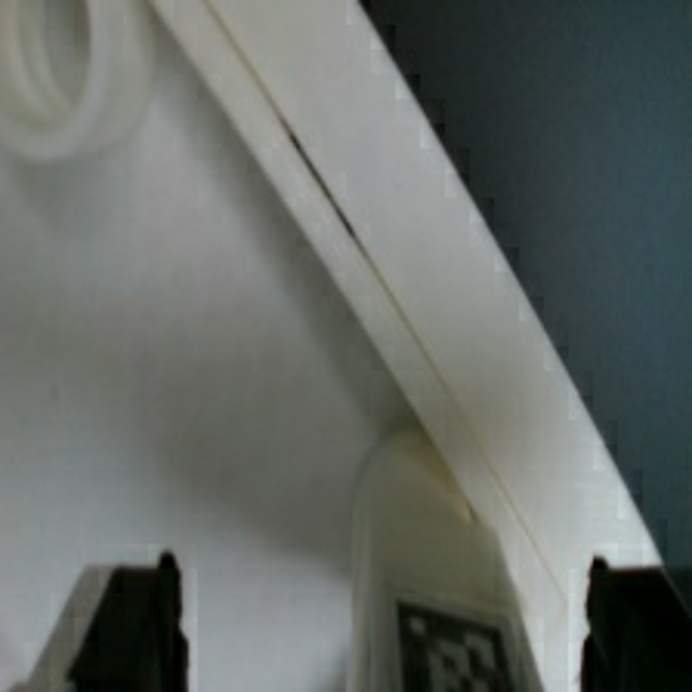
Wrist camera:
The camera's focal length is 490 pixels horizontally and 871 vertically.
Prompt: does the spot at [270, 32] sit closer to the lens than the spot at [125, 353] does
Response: Yes

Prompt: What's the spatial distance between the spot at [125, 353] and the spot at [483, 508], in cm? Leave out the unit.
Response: 9.9

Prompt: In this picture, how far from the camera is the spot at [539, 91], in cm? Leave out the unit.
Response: 13.0

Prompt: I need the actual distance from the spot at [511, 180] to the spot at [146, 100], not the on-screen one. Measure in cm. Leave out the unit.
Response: 9.7

